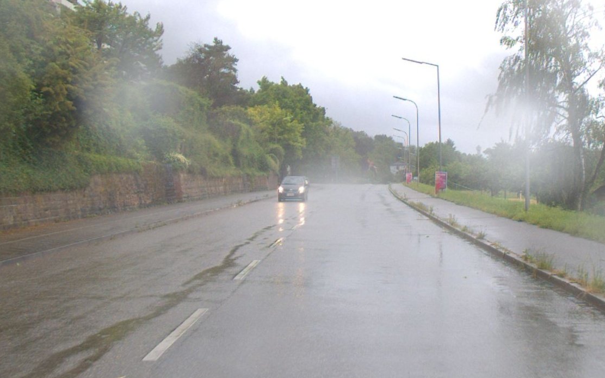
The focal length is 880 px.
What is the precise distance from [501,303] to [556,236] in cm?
941

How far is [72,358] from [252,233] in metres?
15.5

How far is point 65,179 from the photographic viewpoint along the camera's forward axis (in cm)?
2843

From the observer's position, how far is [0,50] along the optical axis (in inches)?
867

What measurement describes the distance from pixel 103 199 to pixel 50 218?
5.72 m

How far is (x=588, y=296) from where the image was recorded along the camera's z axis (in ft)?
35.9

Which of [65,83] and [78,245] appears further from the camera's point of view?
[65,83]

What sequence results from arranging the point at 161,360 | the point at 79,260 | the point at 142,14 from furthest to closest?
the point at 142,14
the point at 79,260
the point at 161,360

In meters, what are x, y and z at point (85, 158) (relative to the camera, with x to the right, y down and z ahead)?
(-7.50, -1.02, 31.26)

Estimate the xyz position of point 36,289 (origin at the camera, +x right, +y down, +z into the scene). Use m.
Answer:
(-3.66, 1.33, 12.59)

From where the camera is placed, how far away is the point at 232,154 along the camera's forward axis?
75469 mm

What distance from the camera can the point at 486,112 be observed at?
50.9 m

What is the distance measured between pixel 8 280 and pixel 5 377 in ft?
22.5

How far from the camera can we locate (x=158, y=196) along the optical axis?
137ft

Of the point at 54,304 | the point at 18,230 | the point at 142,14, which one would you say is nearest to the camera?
the point at 54,304

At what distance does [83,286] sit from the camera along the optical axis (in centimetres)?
1285

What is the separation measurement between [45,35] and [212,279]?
633 inches

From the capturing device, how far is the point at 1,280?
45.4 ft

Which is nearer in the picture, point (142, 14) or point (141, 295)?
point (141, 295)

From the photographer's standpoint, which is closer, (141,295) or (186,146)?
(141,295)

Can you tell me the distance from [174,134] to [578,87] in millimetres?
22251

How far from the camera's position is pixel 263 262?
15.5 metres

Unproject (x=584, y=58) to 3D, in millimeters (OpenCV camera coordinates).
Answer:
(15487, -6840, 47025)
